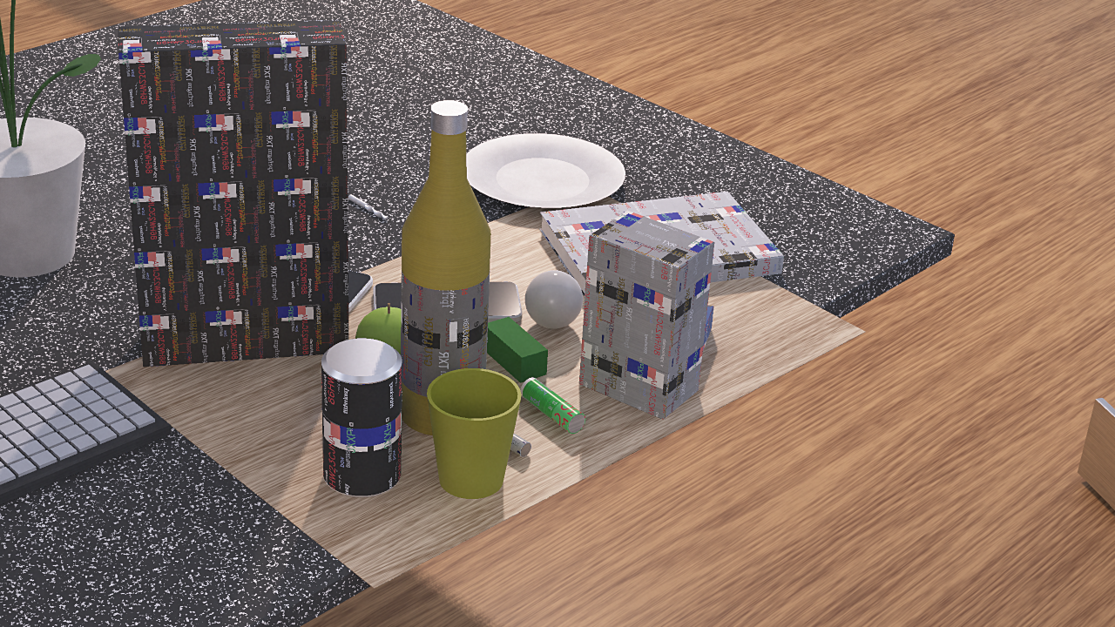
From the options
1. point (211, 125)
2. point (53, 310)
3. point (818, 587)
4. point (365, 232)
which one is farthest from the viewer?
point (818, 587)

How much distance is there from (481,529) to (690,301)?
0.285 meters

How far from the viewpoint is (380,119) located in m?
2.168

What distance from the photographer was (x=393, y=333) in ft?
5.469

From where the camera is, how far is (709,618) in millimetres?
2342

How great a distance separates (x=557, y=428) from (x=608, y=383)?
0.074 metres

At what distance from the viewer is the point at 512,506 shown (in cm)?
153.3

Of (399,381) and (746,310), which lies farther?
(746,310)

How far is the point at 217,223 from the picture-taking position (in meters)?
1.624

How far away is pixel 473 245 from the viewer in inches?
60.11

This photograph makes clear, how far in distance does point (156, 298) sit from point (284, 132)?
19.9 centimetres

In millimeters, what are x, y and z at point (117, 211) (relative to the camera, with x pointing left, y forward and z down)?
(469, 1941, -109)

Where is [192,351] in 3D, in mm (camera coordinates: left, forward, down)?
(338, 1687, 35)

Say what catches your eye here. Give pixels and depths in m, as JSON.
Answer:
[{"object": "bottle", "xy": [442, 271], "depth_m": 1.528}, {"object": "can", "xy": [361, 417], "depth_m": 1.485}]

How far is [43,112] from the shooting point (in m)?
2.137

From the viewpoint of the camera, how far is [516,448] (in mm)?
1589

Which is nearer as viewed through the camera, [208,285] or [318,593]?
[318,593]

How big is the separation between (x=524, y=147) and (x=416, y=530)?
709mm
